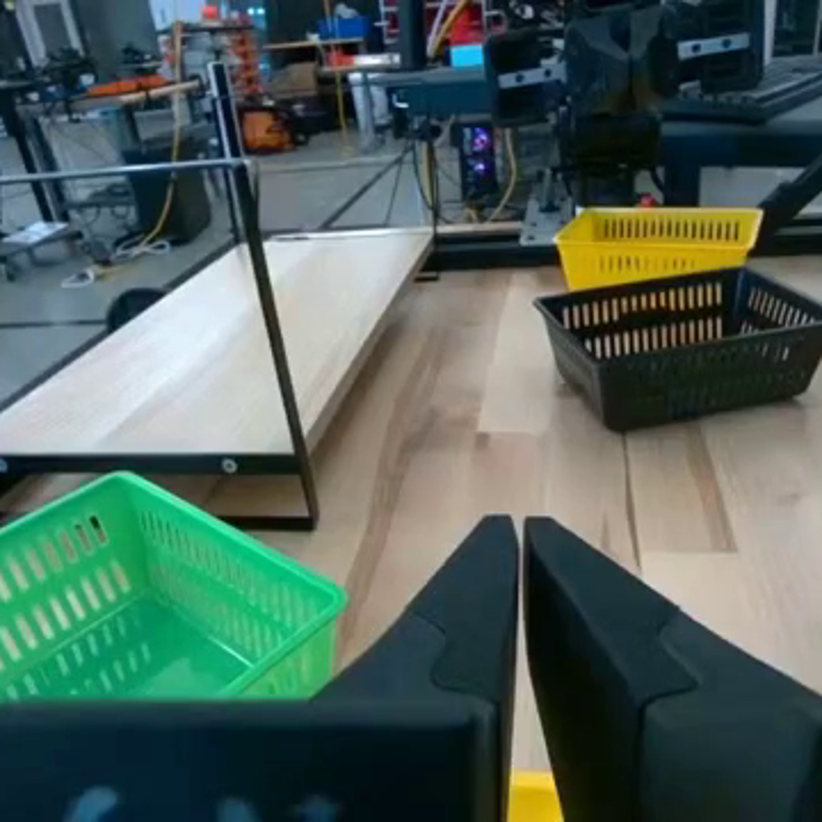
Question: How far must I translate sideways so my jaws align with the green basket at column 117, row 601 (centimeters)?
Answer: left: 16.2

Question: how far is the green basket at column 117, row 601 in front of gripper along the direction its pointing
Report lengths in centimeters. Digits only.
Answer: 18.8

